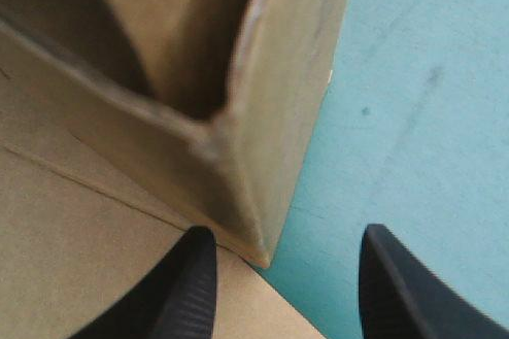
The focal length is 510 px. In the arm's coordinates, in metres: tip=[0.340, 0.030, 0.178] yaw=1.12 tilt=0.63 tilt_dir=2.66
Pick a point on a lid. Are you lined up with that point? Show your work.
Lid: pixel (41, 245)
Spot straight below the gripper: (272, 265)
Gap right in the picture ~ -0.099 m
Gap up in the picture ~ 0.007 m
Picture right, in the arm's axes = (cos(yaw), sin(yaw)) = (cos(1.12), sin(1.12)) = (0.436, 0.900)
Picture up, in the arm's axes = (-sin(yaw), cos(yaw)) = (-0.900, 0.436)
Move = gap right * picture right + gap up * picture up = -0.099 * (0.436, 0.900) + 0.007 * (-0.900, 0.436) = (-0.049, -0.086) m
Target = tip + move = (0.340, 0.030) + (-0.049, -0.086) = (0.291, -0.056) m
Length of the move = sqrt((-0.049)**2 + (-0.086)**2) = 0.099 m
Lined up (within 0.02 m)? 0.099 >= 0.02, so no
